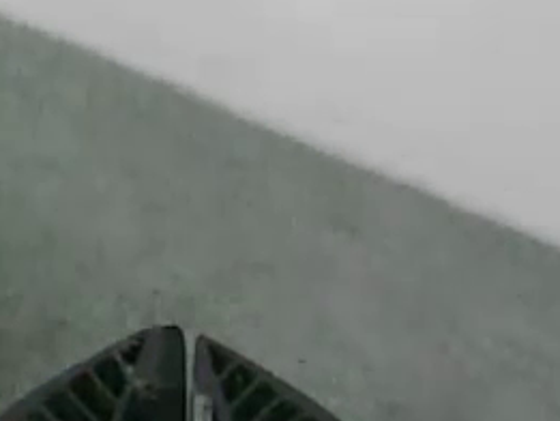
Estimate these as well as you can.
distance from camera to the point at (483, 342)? I'd estimate 513 mm.
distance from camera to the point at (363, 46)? I'd estimate 524 mm.
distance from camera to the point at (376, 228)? I'd estimate 538 mm.
